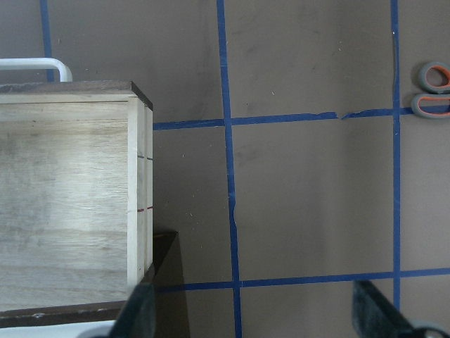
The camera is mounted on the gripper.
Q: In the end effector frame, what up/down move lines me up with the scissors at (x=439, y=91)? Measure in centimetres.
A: 14 up
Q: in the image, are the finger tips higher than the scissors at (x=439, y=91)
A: no
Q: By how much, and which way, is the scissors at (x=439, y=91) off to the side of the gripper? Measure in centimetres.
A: 28 right
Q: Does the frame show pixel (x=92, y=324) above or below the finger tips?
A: below
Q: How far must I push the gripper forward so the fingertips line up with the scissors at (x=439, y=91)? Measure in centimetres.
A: 30
